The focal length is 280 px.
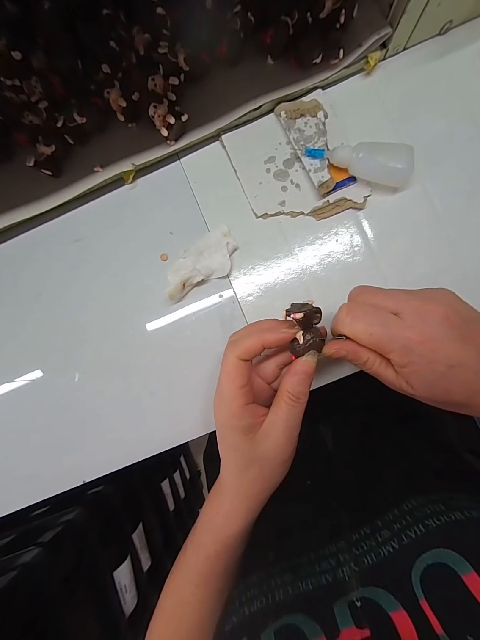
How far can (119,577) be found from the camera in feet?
1.52

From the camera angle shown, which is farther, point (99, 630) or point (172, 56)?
point (99, 630)

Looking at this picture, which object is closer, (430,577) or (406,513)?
(430,577)

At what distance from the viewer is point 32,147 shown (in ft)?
0.80

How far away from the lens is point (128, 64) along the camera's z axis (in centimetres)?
24.7

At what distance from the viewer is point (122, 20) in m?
0.25

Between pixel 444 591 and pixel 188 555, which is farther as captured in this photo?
pixel 188 555

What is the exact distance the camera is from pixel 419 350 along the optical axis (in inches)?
6.50

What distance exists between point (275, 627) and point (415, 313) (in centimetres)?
21.0

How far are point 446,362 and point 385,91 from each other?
0.26 meters

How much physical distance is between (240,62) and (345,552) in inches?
15.78

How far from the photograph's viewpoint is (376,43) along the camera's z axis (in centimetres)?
23.8

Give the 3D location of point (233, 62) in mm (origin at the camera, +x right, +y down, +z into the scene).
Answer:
(-6, -227, 245)

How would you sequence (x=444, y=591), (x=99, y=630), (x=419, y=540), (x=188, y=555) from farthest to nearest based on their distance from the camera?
(x=99, y=630) → (x=188, y=555) → (x=419, y=540) → (x=444, y=591)

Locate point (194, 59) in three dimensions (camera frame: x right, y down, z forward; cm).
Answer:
(-3.9, -22.4, 23.9)

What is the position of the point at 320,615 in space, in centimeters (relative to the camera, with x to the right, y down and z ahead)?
(4.8, 17.7, 16.6)

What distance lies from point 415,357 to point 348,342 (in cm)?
3.8

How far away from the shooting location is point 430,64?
0.26 metres

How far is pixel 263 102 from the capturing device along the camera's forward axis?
25.1cm

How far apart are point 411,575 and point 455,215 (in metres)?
0.28

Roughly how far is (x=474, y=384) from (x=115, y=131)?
0.34 m

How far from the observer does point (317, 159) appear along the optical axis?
0.25 meters

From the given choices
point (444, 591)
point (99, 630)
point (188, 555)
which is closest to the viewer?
point (444, 591)
